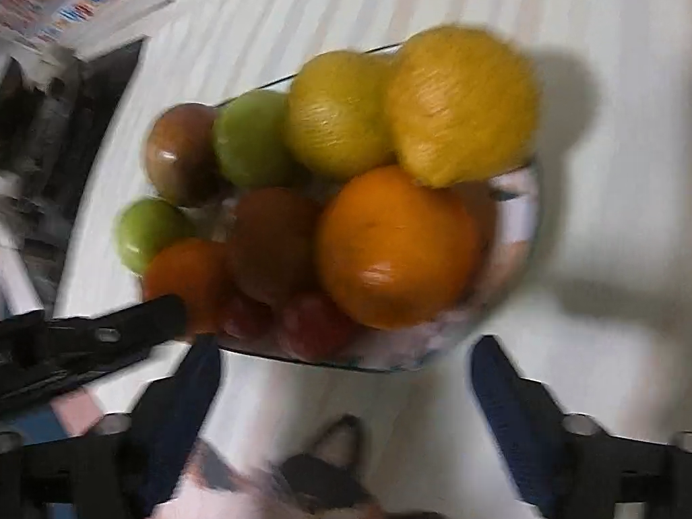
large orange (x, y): (395,246)
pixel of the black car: Not in view.
